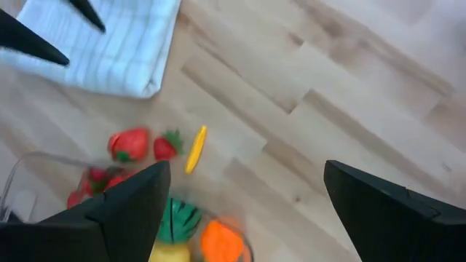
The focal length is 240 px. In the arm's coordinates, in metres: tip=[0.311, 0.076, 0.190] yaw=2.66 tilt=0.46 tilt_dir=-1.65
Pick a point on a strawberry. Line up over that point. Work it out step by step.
Strawberry: at (169, 142)
Where the gripper would land: (270, 153)
Gap right in the picture ~ -0.125 m
Gap up in the picture ~ 0.013 m
Picture right, in the arm's axes = (cos(yaw), sin(yaw)) = (cos(2.66), sin(2.66)) = (-0.886, 0.463)
Picture up, in the arm's axes = (-sin(yaw), cos(yaw)) = (-0.463, -0.886)
Move = gap right * picture right + gap up * picture up = -0.125 * (-0.886, 0.463) + 0.013 * (-0.463, -0.886) = (0.105, -0.069) m
Target = tip + move = (0.311, 0.076) + (0.105, -0.069) = (0.416, 0.007) m
Distance to move = sqrt(0.105**2 + (-0.069)**2) = 0.126 m
Lined up already (within 0.02 m)? 0.126 >= 0.02, so no
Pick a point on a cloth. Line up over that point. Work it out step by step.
Cloth: at (117, 58)
Where the gripper would land: (270, 153)
Gap right in the picture ~ -0.195 m
Gap up in the picture ~ 0.124 m
Picture right, in the arm's axes = (cos(yaw), sin(yaw)) = (cos(2.66), sin(2.66)) = (-0.886, 0.463)
Picture up, in the arm's axes = (-sin(yaw), cos(yaw)) = (-0.463, -0.886)
Move = gap right * picture right + gap up * picture up = -0.195 * (-0.886, 0.463) + 0.124 * (-0.463, -0.886) = (0.115, -0.200) m
Target = tip + move = (0.311, 0.076) + (0.115, -0.200) = (0.426, -0.124) m
Distance to move = sqrt(0.115**2 + (-0.200)**2) = 0.231 m
Lined up already (within 0.02 m)? 0.231 >= 0.02, so no
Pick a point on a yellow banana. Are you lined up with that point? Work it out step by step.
Yellow banana: at (198, 145)
Where the gripper would land: (270, 153)
Gap right in the picture ~ -0.092 m
Gap up in the picture ~ 0.010 m
Picture right, in the arm's axes = (cos(yaw), sin(yaw)) = (cos(2.66), sin(2.66)) = (-0.886, 0.463)
Picture up, in the arm's axes = (-sin(yaw), cos(yaw)) = (-0.463, -0.886)
Move = gap right * picture right + gap up * picture up = -0.092 * (-0.886, 0.463) + 0.010 * (-0.463, -0.886) = (0.077, -0.051) m
Target = tip + move = (0.311, 0.076) + (0.077, -0.051) = (0.388, 0.025) m
Distance to move = sqrt(0.077**2 + (-0.051)**2) = 0.092 m
Lined up (within 0.02 m)? 0.092 >= 0.02, so no
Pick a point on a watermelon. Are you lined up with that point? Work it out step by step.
Watermelon: at (182, 217)
Where the gripper would land: (270, 153)
Gap right in the picture ~ -0.093 m
Gap up in the picture ~ -0.069 m
Picture right, in the arm's axes = (cos(yaw), sin(yaw)) = (cos(2.66), sin(2.66)) = (-0.886, 0.463)
Picture up, in the arm's axes = (-sin(yaw), cos(yaw)) = (-0.463, -0.886)
Move = gap right * picture right + gap up * picture up = -0.093 * (-0.886, 0.463) + (-0.069) * (-0.463, -0.886) = (0.114, 0.018) m
Target = tip + move = (0.311, 0.076) + (0.114, 0.018) = (0.425, 0.094) m
Distance to move = sqrt(0.114**2 + 0.018**2) = 0.115 m
Lined up (within 0.02 m)? 0.115 >= 0.02, so no
